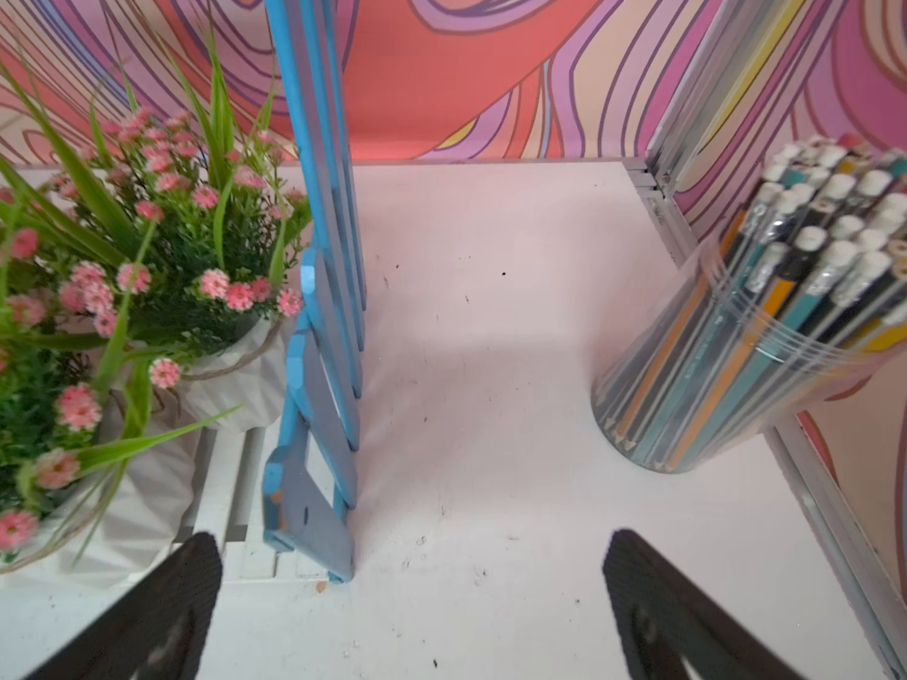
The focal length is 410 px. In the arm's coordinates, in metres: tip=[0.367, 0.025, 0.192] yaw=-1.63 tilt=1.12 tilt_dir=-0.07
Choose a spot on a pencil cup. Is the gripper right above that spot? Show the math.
Pencil cup: at (720, 369)
Going straight down, the gripper lands at: (409, 615)
Gap right in the picture ~ 0.149 m
Gap up in the picture ~ 0.088 m
Picture right, in the arm's axes = (cos(yaw), sin(yaw)) = (cos(-1.63), sin(-1.63)) = (-0.059, -0.998)
Picture up, in the arm's axes = (-sin(yaw), cos(yaw)) = (0.998, -0.059)
Move = gap right * picture right + gap up * picture up = 0.149 * (-0.059, -0.998) + 0.088 * (0.998, -0.059) = (0.079, -0.154) m
New position = tip + move = (0.367, 0.025) + (0.079, -0.154) = (0.446, -0.129) m
Distance to move = sqrt(0.079**2 + (-0.154)**2) = 0.173 m
Lined up (within 0.02 m)? 0.173 >= 0.02, so no
